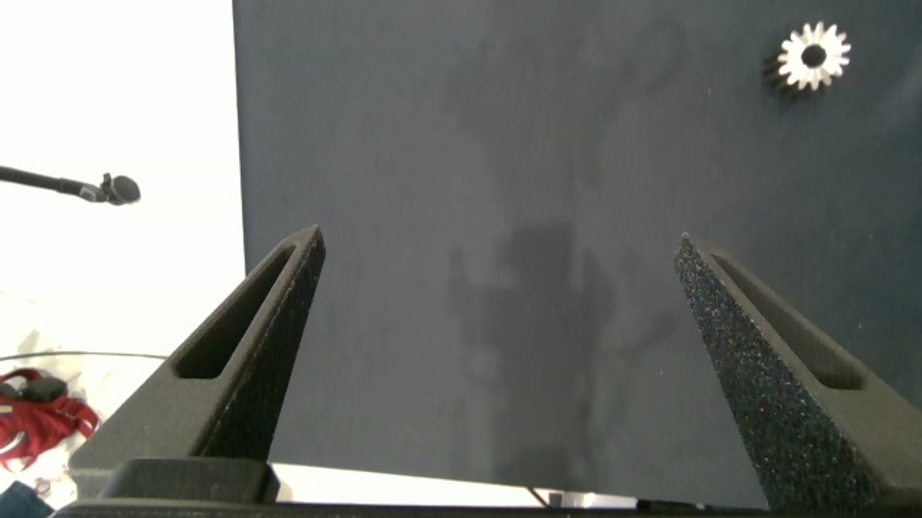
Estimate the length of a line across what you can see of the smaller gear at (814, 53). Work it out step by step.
Actual span ≈ 4.0 cm
Endpoints: (814, 29), (814, 89)
Span in the image = 89 − 29 = 60 px
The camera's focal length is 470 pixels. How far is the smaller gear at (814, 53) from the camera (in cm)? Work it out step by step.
Depth = focal length × actual span / span in the image = 470 × 4.0 / 60 = 31.3 cm
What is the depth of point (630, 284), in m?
0.36
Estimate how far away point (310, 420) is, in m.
0.42
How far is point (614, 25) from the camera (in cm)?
35.1
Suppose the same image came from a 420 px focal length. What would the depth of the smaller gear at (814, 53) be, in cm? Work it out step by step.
Depth = focal length × actual span / span in the image = 420 × 4.0 / 60 = 28.0 cm
